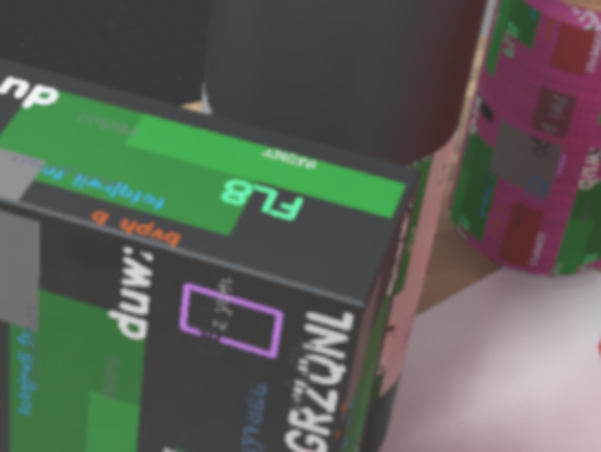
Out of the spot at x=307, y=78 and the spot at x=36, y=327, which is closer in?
spot at x=36, y=327
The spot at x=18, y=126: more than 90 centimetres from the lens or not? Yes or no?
No.
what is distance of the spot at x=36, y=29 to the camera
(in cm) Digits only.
252.5
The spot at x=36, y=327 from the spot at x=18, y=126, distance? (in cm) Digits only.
5.6
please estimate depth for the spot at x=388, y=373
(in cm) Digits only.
60.4
